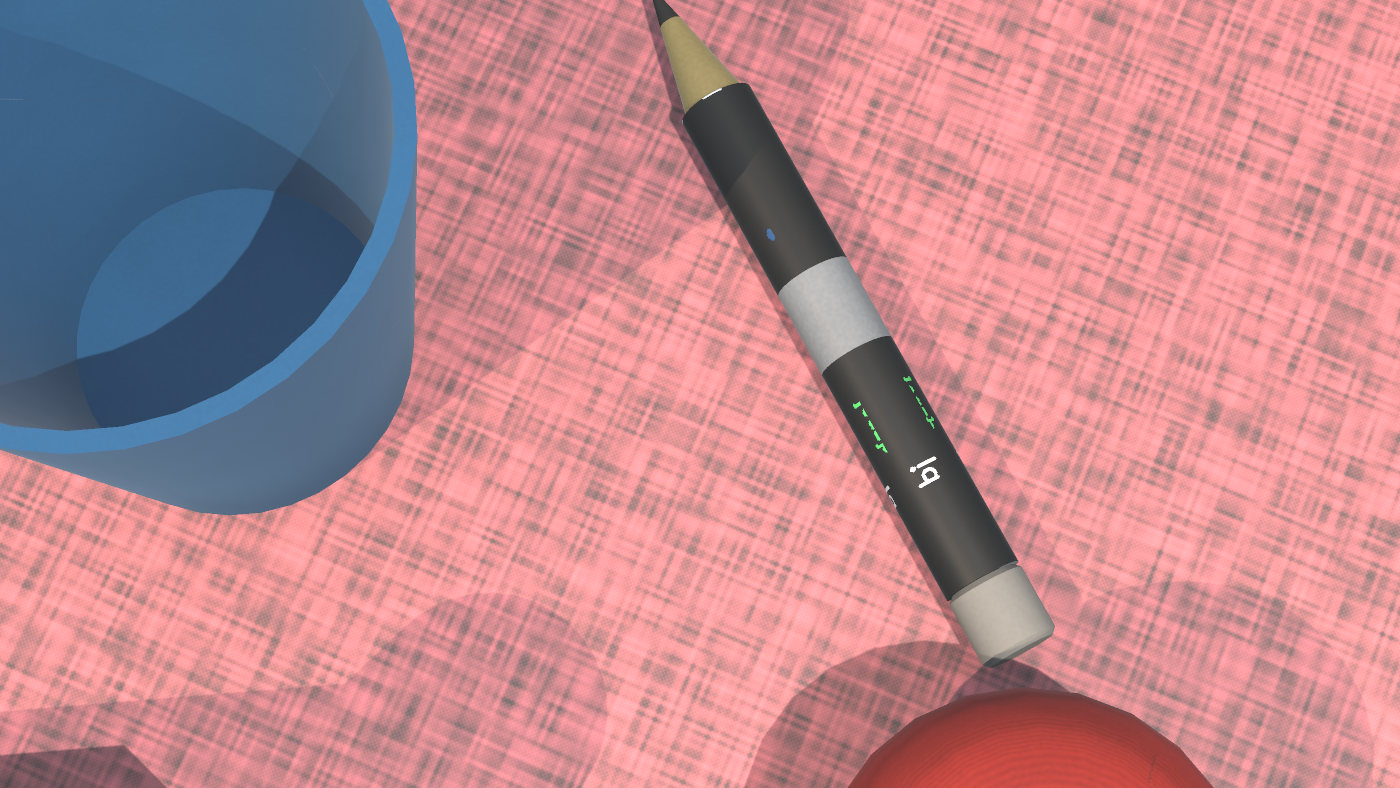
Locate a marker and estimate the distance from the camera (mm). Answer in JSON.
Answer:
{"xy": [855, 354], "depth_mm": 380}

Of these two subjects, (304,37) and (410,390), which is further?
(410,390)

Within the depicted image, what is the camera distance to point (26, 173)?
363mm

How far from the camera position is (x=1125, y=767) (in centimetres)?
32.3

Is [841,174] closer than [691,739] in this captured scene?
No

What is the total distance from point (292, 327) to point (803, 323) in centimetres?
8.7

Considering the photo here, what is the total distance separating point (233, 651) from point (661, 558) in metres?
0.073

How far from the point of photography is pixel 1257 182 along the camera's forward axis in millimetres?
402

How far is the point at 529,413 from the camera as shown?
0.392 m

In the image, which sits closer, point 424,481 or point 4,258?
point 4,258

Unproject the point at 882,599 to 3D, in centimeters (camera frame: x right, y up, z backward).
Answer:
(3.0, -3.4, -38.3)

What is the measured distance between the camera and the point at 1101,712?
1.097 ft

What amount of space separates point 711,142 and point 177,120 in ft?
0.291

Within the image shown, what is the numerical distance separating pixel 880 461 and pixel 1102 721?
6.6 centimetres

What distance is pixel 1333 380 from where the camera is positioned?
393 mm

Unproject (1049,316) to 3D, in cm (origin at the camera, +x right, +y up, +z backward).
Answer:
(6.0, 1.3, -39.6)

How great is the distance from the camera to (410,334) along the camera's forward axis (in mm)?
369

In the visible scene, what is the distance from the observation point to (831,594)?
0.384 meters
